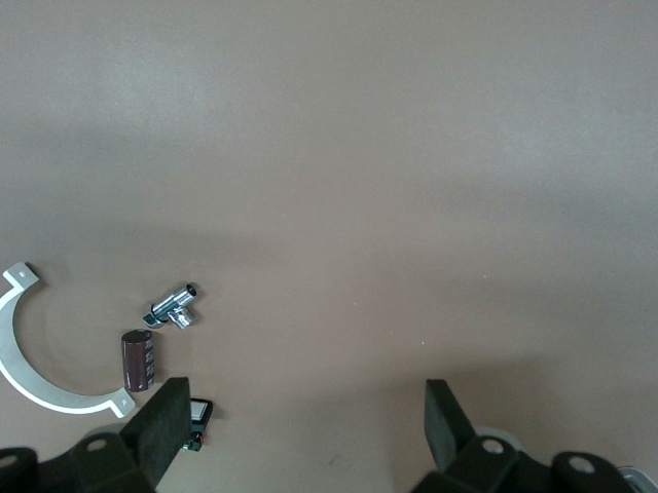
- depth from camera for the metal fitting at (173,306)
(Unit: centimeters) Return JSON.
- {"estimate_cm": 40.7}
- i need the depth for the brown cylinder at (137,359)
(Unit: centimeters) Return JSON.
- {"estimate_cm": 42.0}
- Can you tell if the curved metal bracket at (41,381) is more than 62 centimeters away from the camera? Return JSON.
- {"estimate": false}
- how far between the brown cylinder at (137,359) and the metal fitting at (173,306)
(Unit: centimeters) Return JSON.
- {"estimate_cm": 7.4}
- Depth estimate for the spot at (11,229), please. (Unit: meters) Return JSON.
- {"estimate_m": 0.411}
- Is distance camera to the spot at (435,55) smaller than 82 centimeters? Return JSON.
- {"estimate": true}
